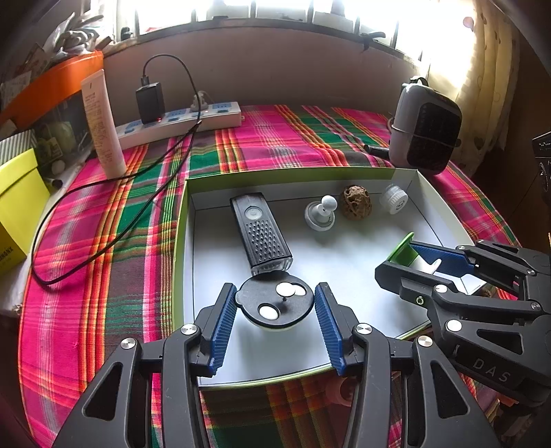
1. how far away is the point at x=129, y=200 from the point at x=377, y=231
I need it in meters. Roughly is fine.
~0.25 m
2. Depth of the point at x=129, y=200 from the viewer? I need it in meters. Roughly is fine.
~0.19 m
3. Distance from camera: which is greater, the point at x=408, y=227 or the point at x=117, y=115?
the point at x=117, y=115
4. Find the distance between the point at x=138, y=124 and the point at x=117, y=115. I need it in meters. Roughly is fine.
~0.19 m
5. In this picture, how far from the camera is the point at x=187, y=84? I need it in meters. Roughly is fine.
~0.37 m
6. For this photo, is the point at x=372, y=71 or the point at x=138, y=124 closer to the camera?
the point at x=138, y=124
